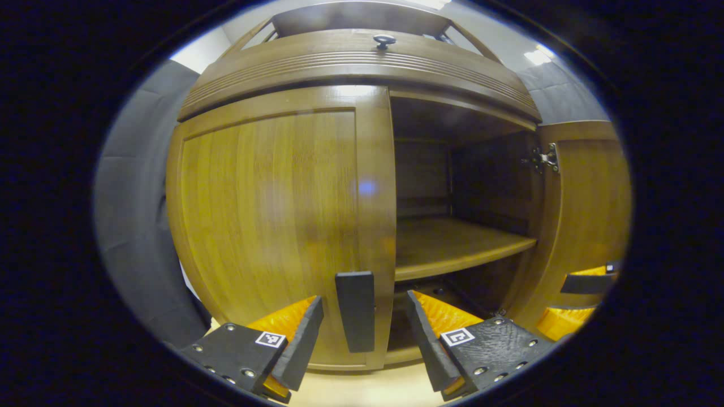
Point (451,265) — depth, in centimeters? 19.9cm.
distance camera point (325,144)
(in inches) 5.9in.
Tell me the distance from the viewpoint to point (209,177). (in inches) 5.6in.
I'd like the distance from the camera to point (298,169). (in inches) 6.0in.
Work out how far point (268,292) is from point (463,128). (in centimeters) 40.9cm.
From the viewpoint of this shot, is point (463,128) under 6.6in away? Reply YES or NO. NO.
